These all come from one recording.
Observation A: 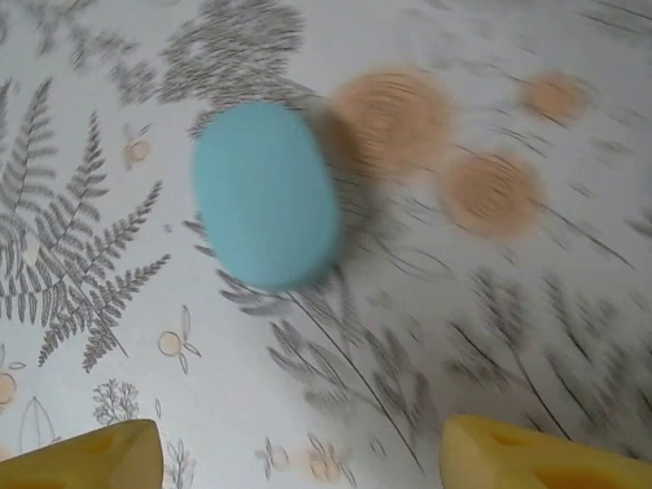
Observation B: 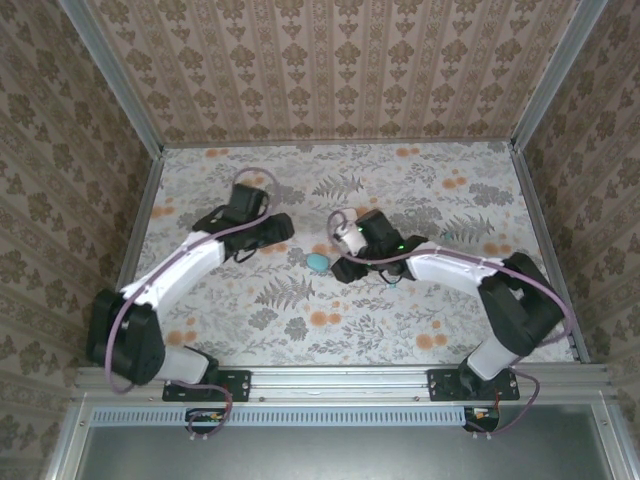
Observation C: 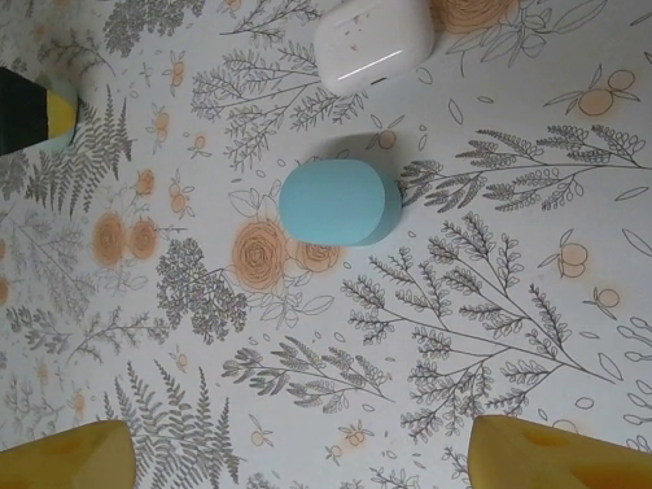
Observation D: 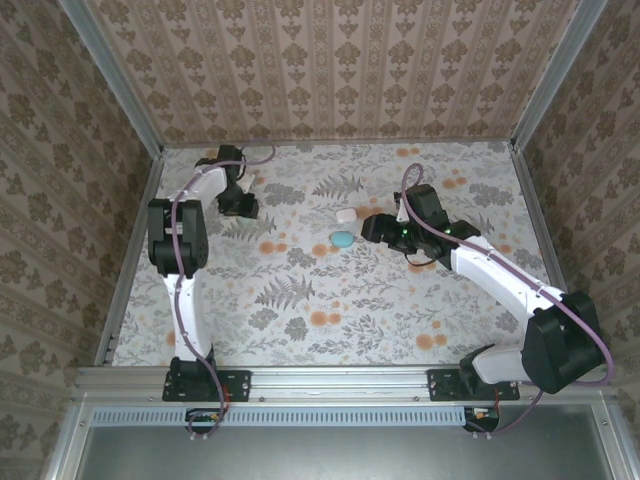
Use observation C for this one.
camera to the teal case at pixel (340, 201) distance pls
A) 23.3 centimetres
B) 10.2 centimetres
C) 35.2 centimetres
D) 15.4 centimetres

A)

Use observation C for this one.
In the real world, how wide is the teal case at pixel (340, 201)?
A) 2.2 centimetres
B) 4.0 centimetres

B)

